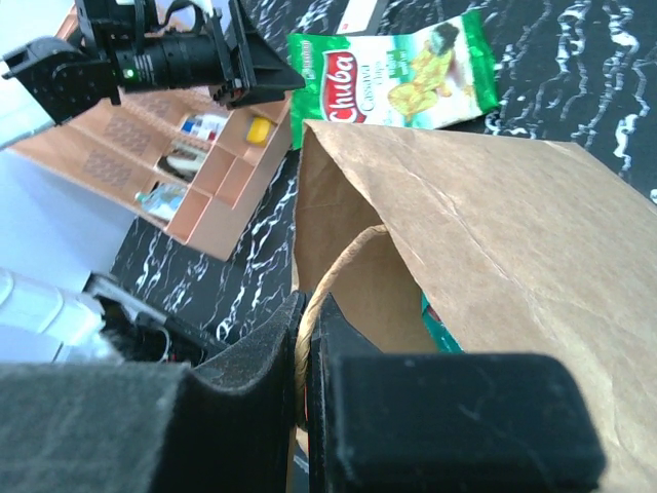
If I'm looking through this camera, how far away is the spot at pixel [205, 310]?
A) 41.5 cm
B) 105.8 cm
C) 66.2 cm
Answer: C)
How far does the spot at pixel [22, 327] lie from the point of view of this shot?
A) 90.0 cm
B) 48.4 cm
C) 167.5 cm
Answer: B)
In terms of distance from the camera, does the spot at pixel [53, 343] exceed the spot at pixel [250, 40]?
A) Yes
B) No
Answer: A)
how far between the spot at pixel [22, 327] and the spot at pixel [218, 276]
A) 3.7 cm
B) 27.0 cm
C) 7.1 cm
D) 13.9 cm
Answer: B)
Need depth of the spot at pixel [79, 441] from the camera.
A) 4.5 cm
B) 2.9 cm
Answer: B)
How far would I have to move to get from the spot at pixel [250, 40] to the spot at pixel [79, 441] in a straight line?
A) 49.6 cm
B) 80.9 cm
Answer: A)
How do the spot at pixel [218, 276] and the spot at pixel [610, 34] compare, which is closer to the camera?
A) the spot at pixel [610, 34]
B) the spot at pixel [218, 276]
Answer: A)
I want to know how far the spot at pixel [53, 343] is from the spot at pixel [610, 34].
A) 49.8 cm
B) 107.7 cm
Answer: B)
